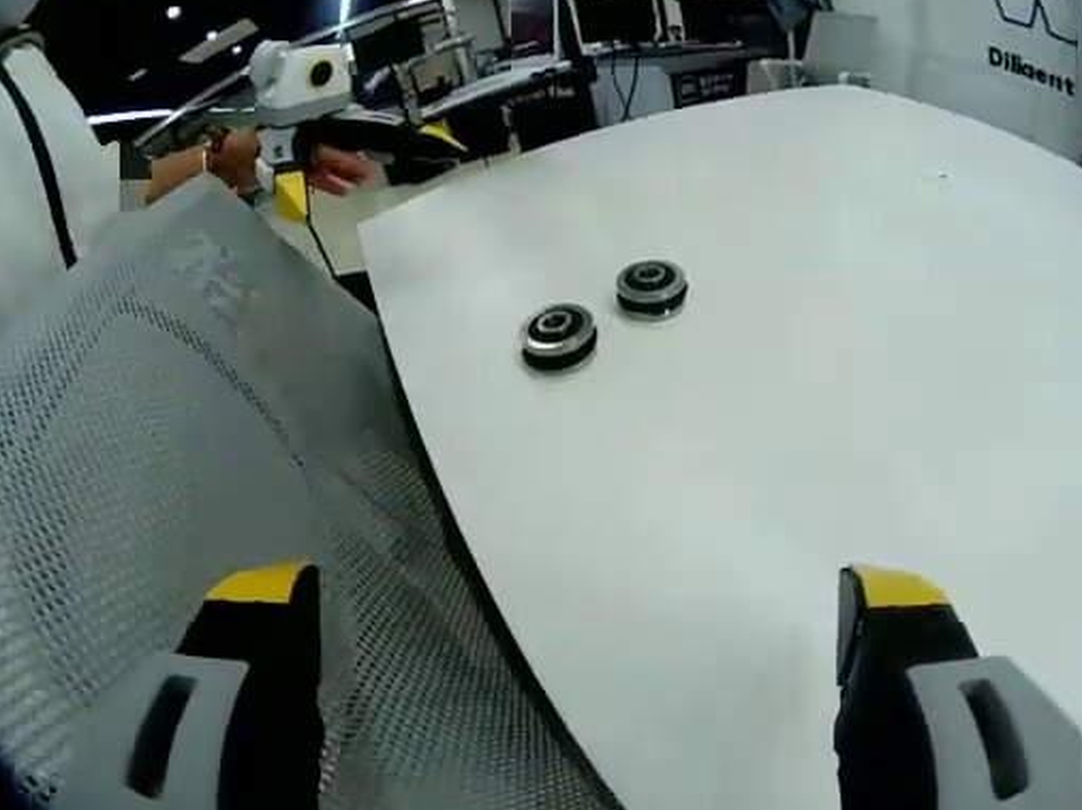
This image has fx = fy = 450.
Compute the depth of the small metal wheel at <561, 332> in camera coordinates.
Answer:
Roughly 0.251 meters.
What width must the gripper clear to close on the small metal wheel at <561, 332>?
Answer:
roughly 0.042 meters
